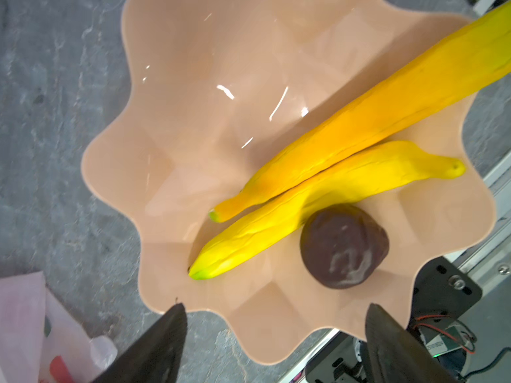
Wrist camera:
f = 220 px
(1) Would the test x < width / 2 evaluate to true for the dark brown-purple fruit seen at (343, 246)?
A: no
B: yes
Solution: A
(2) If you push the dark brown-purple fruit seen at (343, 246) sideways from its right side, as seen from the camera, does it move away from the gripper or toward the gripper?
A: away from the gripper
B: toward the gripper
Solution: B
